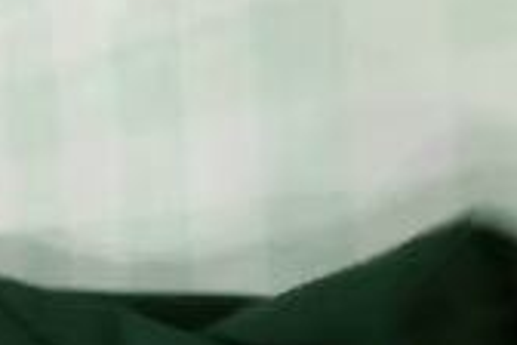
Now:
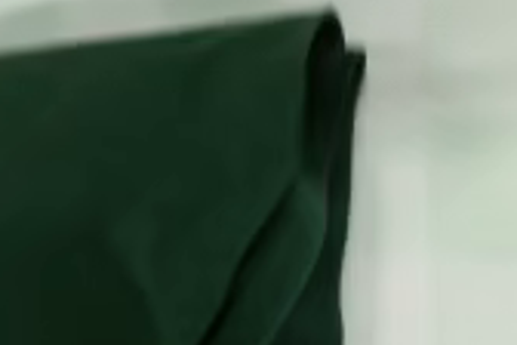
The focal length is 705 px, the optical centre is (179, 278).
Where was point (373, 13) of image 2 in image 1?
out of view
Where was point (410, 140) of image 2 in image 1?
out of view
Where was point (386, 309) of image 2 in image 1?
out of view
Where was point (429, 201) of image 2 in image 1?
out of view
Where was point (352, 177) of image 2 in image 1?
out of view
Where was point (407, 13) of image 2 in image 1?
out of view
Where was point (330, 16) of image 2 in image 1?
out of view
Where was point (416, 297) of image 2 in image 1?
out of view
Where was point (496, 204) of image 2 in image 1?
out of view
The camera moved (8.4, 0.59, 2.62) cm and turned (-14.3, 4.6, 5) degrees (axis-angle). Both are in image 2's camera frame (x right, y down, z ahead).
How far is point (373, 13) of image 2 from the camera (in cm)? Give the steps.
Match in image 1: out of view, so can't triangulate
Depth: about 20.1 cm
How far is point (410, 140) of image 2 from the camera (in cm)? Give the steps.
Match in image 1: out of view, so can't triangulate
Depth: about 20.6 cm
